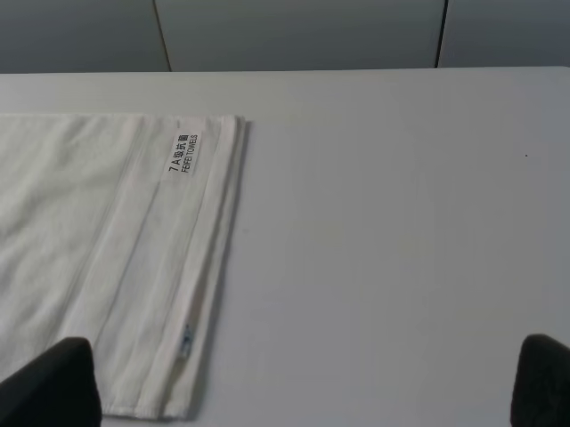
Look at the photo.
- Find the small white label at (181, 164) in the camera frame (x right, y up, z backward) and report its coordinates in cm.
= (-10.6, 5.2, -54.6)
